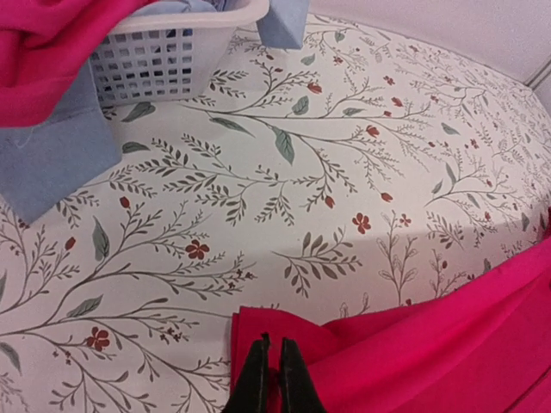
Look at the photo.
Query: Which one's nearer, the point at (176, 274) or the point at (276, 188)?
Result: The point at (176, 274)
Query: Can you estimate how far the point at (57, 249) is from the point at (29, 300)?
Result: 4.3cm
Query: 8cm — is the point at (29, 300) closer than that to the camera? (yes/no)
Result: No
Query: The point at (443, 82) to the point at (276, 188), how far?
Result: 34.5cm
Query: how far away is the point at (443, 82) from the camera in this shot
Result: 37.2cm
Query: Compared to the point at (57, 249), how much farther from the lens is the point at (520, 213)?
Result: 12.2cm
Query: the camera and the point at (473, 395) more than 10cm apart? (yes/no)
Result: Yes
